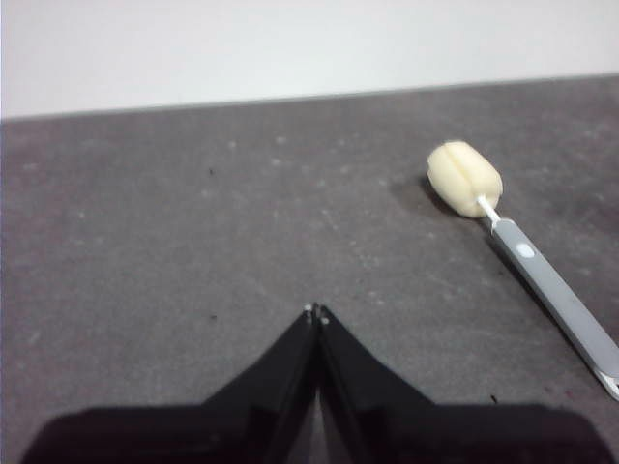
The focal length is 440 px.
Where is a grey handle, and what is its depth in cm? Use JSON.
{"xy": [596, 347], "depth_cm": 26.4}
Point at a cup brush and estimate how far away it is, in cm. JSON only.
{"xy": [462, 178], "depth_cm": 40.1}
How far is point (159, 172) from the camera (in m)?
0.50
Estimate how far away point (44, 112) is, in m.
0.68
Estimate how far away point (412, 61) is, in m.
0.76
